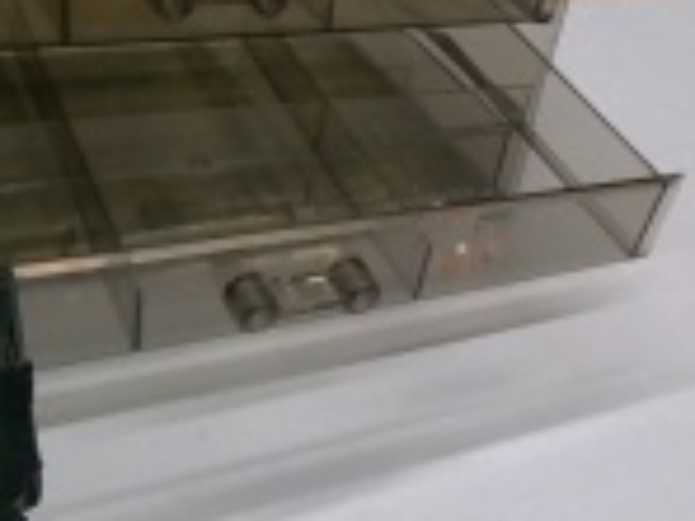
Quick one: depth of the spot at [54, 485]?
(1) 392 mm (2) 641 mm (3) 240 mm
(3)

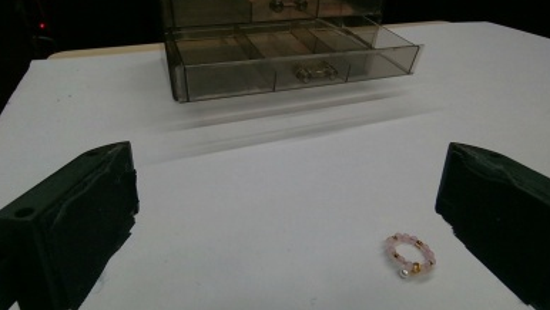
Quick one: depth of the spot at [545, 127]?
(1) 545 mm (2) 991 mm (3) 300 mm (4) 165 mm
(3)

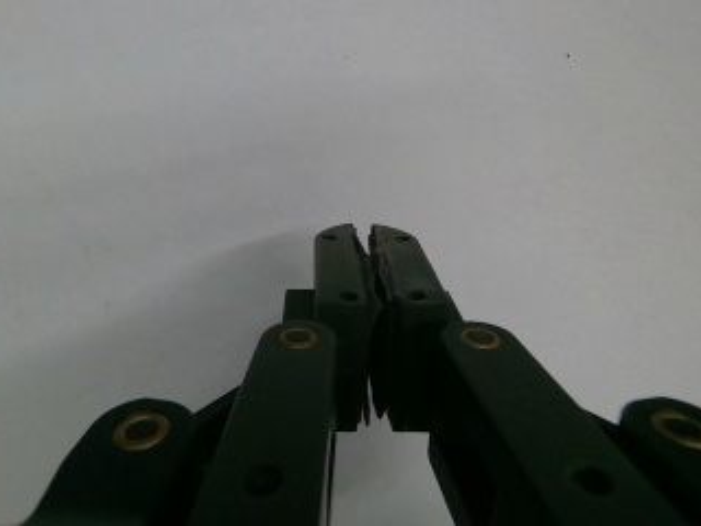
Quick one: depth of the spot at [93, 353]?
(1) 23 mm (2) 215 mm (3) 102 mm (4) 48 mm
(3)

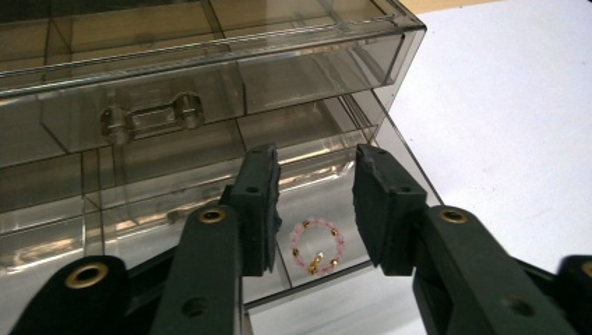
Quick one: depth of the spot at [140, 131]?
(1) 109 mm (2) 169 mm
(1)

